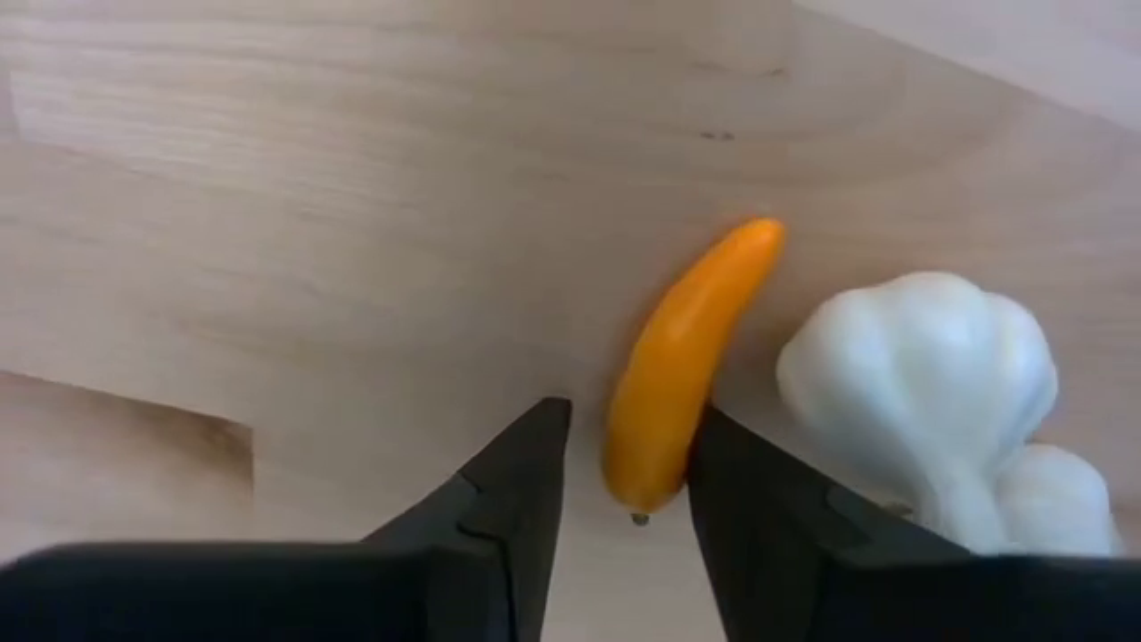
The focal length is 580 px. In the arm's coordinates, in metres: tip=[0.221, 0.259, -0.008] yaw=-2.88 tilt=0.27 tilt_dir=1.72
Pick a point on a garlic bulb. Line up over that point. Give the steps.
Garlic bulb: at (927, 382)
Spot straight below the gripper: (628, 423)
Gap right in the picture ~ 0.037 m
Gap up in the picture ~ 0.028 m
Picture right, in the arm's axes = (cos(yaw), sin(yaw)) = (cos(-2.88), sin(-2.88)) = (-0.966, -0.259)
Picture up, in the arm's axes = (-sin(yaw), cos(yaw)) = (0.259, -0.966)
Move = gap right * picture right + gap up * picture up = 0.037 * (-0.966, -0.259) + 0.028 * (0.259, -0.966) = (-0.028, -0.037) m
New position = tip + move = (0.221, 0.259) + (-0.028, -0.037) = (0.193, 0.222) m
Distance to move = sqrt((-0.028)**2 + (-0.037)**2) = 0.046 m
Lined up before the move (within 0.02 m)? 0.046 >= 0.02, so no
